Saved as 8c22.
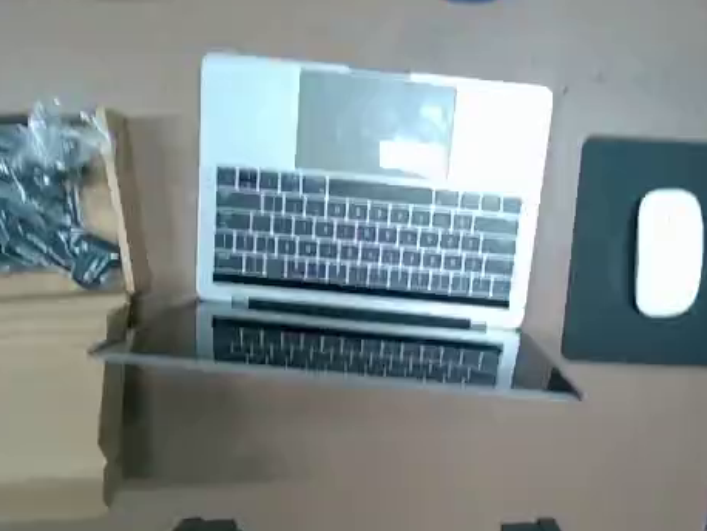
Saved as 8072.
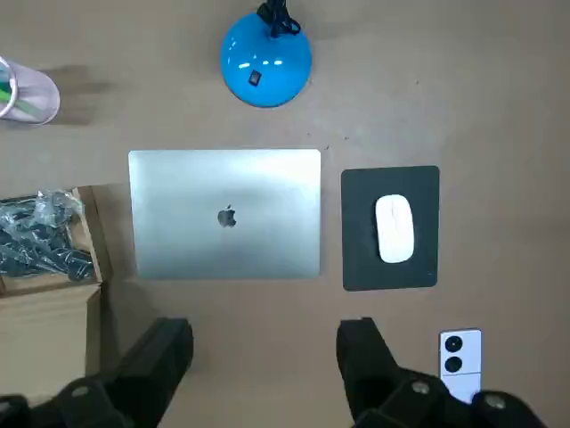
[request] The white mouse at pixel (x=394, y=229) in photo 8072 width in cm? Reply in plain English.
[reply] The span of the white mouse at pixel (x=394, y=229) in photo 8072 from edge to edge is 5.8 centimeters.
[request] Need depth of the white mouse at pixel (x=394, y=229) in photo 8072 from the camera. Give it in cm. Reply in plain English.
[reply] The camera depth at the white mouse at pixel (x=394, y=229) in photo 8072 is 55.1 centimeters.
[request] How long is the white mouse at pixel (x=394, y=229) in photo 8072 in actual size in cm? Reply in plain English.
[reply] At its longest, the white mouse at pixel (x=394, y=229) in photo 8072 measures roughly 11.2 centimeters.
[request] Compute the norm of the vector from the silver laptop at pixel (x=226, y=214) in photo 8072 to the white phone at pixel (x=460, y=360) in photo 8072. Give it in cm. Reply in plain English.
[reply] Taking depth into account, the silver laptop at pixel (x=226, y=214) in photo 8072 and the white phone at pixel (x=460, y=360) in photo 8072 are 48.9 centimeters apart.
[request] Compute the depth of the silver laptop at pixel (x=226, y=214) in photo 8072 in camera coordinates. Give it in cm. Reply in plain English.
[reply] From the look of it, the silver laptop at pixel (x=226, y=214) in photo 8072 is 56.0 centimeters from the camera.
